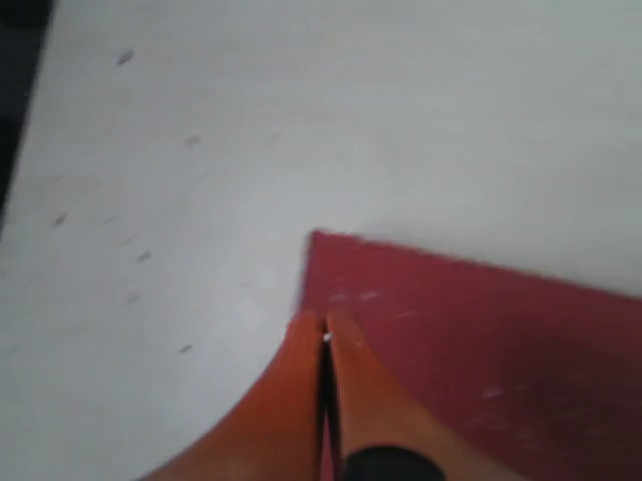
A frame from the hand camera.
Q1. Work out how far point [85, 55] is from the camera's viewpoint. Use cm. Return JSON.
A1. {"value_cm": 33.0}

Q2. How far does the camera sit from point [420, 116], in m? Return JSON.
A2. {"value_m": 0.267}

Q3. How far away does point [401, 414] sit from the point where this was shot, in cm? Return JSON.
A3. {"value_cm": 7.3}

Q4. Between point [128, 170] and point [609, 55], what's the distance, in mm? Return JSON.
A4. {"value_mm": 273}

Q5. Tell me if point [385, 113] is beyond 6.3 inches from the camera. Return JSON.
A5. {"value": true}

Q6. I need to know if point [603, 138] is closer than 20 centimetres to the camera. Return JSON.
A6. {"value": false}

